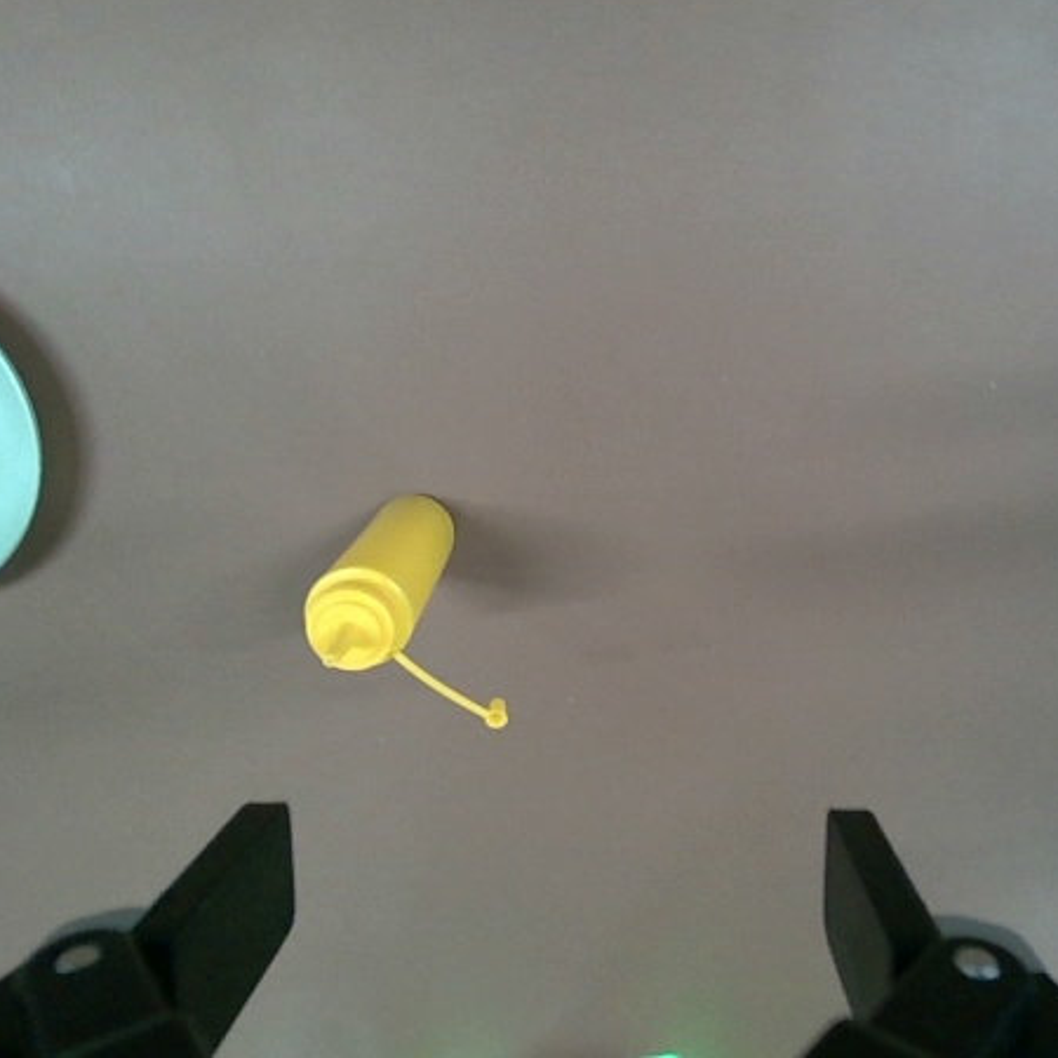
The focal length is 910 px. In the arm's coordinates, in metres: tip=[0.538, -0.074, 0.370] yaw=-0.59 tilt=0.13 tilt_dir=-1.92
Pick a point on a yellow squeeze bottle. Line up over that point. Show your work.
Yellow squeeze bottle: pixel (363, 612)
Going straight down, the gripper lands at: (581, 448)
Gap right in the picture ≈ -0.095 m
Gap up in the picture ≈ -0.045 m
Picture right, in the arm's axes = (cos(yaw), sin(yaw)) = (cos(-0.59), sin(-0.59)) = (0.831, -0.556)
Picture up, in the arm's axes = (-sin(yaw), cos(yaw)) = (0.556, 0.831)
Move = gap right * picture right + gap up * picture up = -0.095 * (0.831, -0.556) + (-0.045) * (0.556, 0.831) = (-0.104, 0.015) m
New position = tip + move = (0.538, -0.074) + (-0.104, 0.015) = (0.434, -0.059) m
Length of the move = sqrt((-0.104)^2 + 0.015^2) = 0.105 m
Lined up before moving (within 0.02 m)? 0.105 >= 0.02, so no
